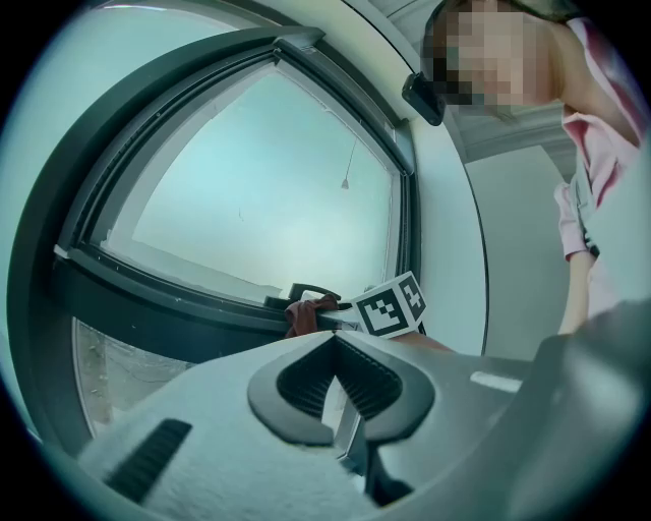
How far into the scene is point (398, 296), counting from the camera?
About 171 millimetres.
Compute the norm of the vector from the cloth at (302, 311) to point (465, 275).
It's about 563 millimetres.
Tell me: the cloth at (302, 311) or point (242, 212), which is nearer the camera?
The cloth at (302, 311), it seems.
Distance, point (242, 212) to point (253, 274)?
The distance is about 130 millimetres.
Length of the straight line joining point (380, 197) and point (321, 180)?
Best guess: 329 millimetres.
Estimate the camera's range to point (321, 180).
429 millimetres or so.
